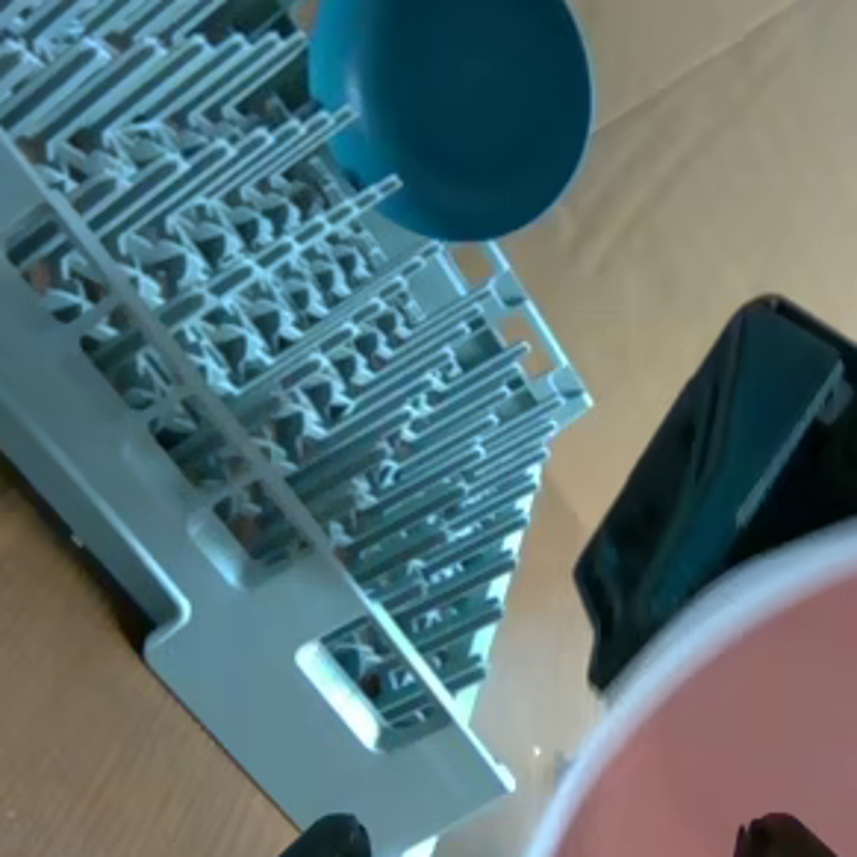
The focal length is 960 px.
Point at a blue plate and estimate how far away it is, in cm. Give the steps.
Location: (457, 69)
Opposite edges: (360, 117), (590, 117)
Span in pixels = 590 − 360 = 230 px
Physical span ≈ 16.0 cm
Depth = focal length × physical span / span in pixels = 960 × 16.0 / 230 = 66.8 cm
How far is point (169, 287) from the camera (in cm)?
51.5
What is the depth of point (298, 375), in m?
0.56
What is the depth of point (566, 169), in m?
0.65
